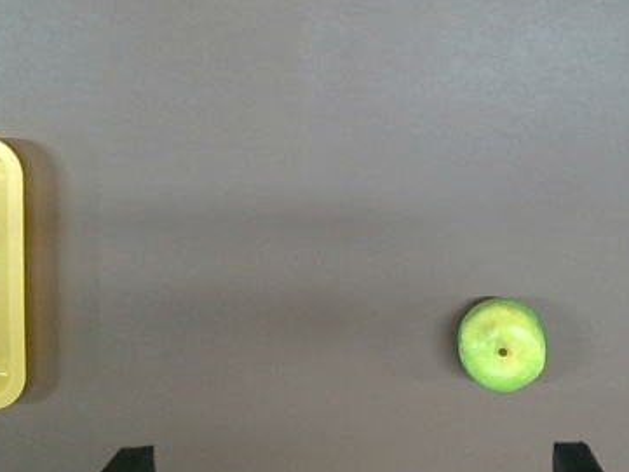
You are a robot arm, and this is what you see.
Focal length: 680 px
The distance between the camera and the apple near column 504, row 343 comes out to 23 inches.
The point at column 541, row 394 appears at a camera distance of 25 inches.
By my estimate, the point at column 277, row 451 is 27 inches from the camera.
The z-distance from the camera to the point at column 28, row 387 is 29 inches.
